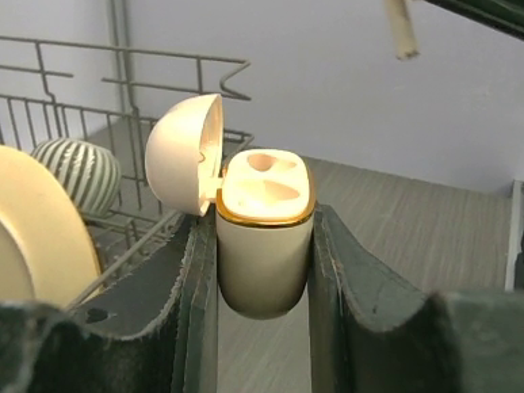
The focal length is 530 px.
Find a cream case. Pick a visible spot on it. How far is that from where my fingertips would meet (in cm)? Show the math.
Where the fingertips would meet: pixel (265, 214), depth ≈ 14.9 cm
Cream case: pixel (263, 193), depth ≈ 12.1 cm
Ahead = object depth − fingertip depth = 12.1 − 14.9 = -2.8 cm
Right of the fingertips ≈ 0.0 cm
Down from the fingertips ≈ -0.8 cm
Distance = √(ahead² + right² + down²) = √((-2.8)² + 0.0² + (-0.8)²) = 2.9 cm
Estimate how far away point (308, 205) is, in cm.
11.9
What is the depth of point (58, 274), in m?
0.34
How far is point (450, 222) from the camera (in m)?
0.71
